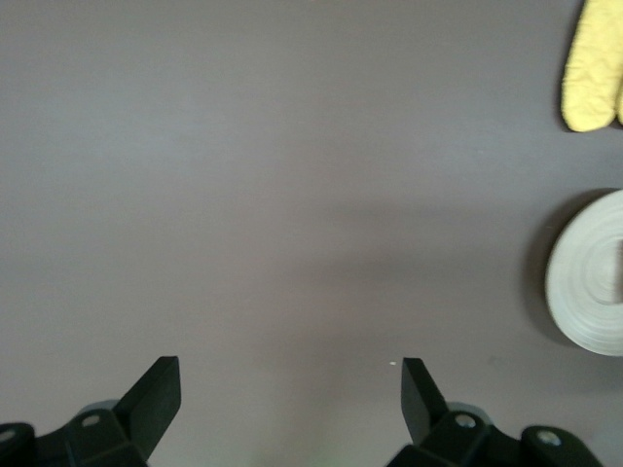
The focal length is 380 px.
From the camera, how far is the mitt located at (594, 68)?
0.602m
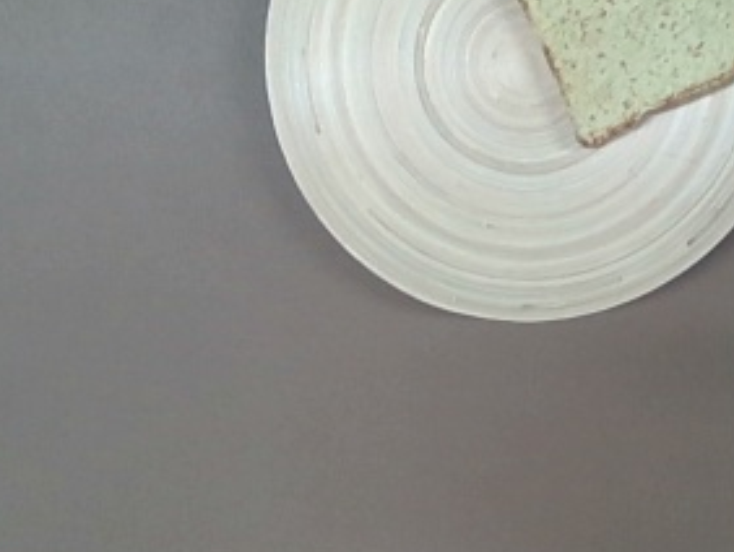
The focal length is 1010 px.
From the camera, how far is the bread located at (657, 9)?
0.545m
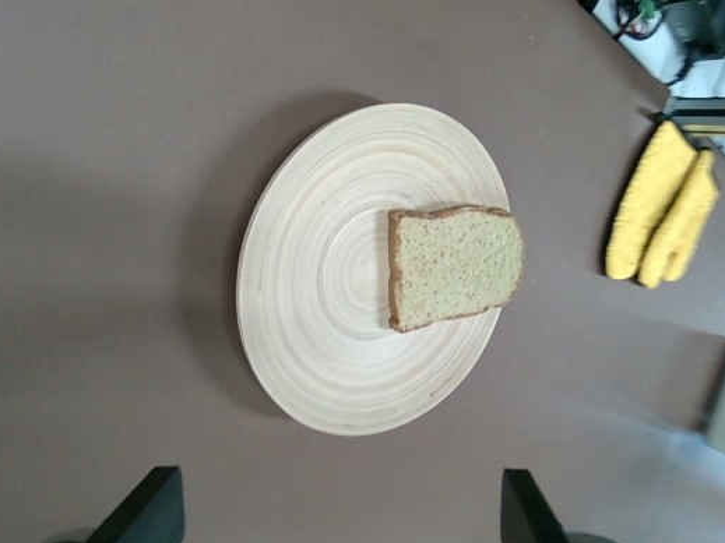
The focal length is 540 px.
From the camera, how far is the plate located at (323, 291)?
0.480m
